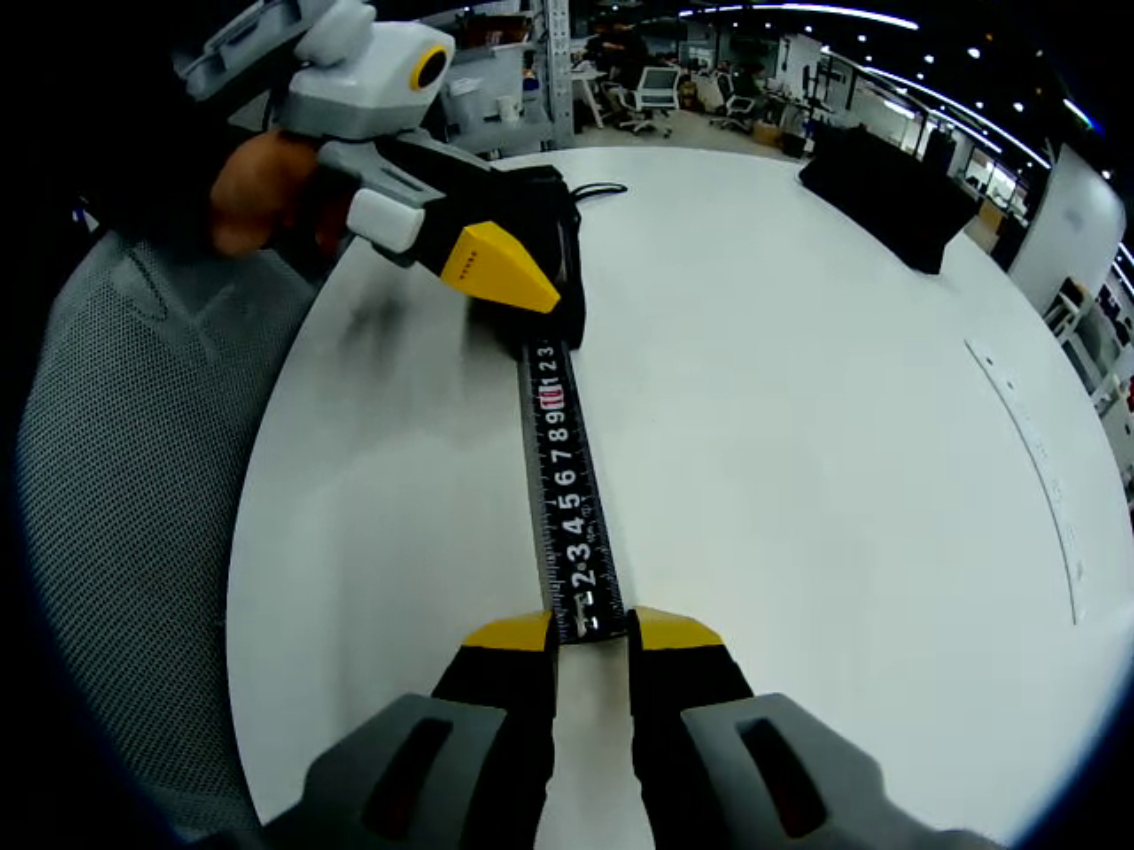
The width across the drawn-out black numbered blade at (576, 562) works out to 23 mm.
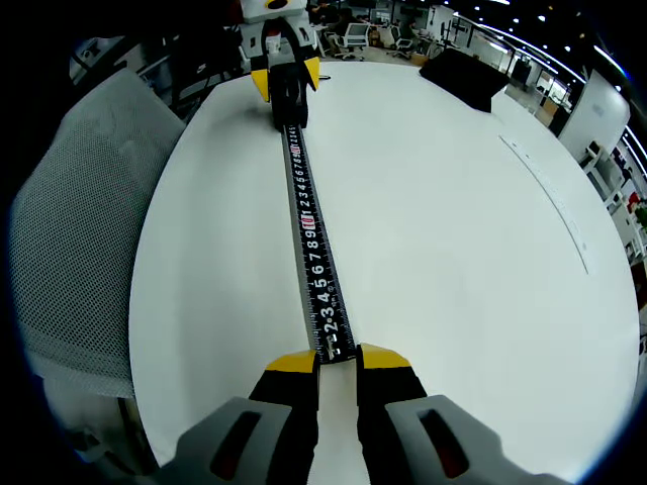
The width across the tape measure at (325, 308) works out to 24 mm.
